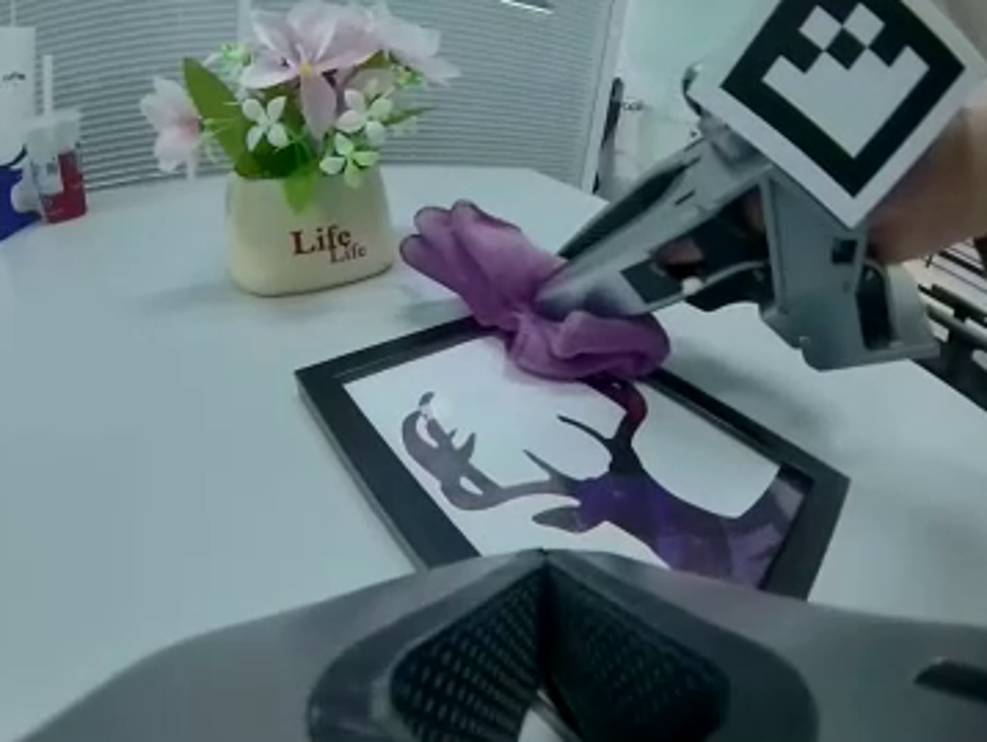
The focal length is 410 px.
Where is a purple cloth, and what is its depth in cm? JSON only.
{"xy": [461, 246], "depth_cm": 20.7}
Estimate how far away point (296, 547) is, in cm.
11.3
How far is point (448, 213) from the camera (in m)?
0.209
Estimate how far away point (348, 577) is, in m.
0.108
